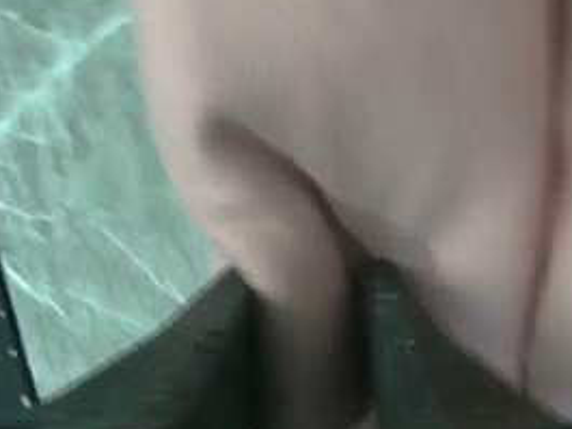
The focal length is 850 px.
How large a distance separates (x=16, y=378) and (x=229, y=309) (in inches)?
7.55

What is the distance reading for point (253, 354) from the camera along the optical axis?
13.7 cm

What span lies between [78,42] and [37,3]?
0.77 inches

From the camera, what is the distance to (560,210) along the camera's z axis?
0.15 meters

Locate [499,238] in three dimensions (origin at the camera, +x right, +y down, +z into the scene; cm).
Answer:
(3.6, 0.4, 14.0)

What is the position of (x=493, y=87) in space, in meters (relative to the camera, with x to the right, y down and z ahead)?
(0.033, -0.020, 0.132)

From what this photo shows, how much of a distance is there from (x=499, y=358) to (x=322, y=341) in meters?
0.04

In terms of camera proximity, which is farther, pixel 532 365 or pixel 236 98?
pixel 532 365

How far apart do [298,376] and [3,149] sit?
0.17 m

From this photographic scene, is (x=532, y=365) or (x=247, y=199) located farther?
(x=532, y=365)

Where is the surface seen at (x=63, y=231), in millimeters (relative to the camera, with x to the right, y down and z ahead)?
(-65, 5, 255)

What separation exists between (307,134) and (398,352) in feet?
0.13

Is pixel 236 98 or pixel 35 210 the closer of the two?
pixel 236 98

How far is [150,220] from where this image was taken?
0.23 meters

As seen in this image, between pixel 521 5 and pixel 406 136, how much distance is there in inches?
1.14

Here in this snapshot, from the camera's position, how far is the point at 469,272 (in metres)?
0.14

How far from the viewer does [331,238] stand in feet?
0.43

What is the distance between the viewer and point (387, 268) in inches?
5.41

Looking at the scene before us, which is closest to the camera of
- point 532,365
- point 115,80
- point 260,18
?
point 260,18

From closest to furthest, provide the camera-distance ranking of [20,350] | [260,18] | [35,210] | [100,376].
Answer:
[100,376] → [260,18] → [35,210] → [20,350]

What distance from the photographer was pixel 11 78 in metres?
0.25

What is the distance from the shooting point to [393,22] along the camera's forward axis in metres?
0.12

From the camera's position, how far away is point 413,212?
0.14 m
